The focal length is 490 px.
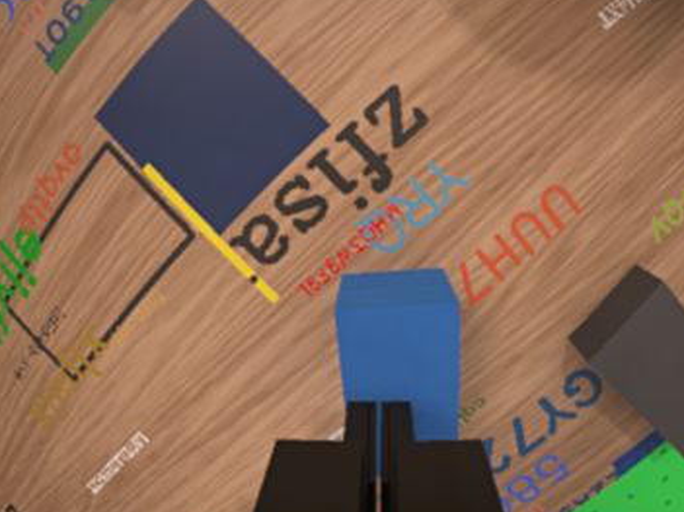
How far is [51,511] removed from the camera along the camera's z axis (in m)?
0.188

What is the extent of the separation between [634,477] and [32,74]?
277 millimetres

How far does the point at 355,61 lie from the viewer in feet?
0.428

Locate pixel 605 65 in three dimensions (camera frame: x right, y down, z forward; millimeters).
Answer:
(78, -59, 124)

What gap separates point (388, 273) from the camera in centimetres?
14.3

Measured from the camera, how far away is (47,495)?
0.185 m

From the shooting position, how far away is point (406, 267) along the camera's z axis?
0.475 ft

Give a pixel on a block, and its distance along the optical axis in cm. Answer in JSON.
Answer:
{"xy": [402, 345], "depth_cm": 11.9}

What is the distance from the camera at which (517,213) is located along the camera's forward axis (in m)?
0.138

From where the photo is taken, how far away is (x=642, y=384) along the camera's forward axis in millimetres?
130

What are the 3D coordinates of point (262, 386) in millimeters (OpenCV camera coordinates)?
(-27, 44, 159)

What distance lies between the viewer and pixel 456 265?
0.144 metres
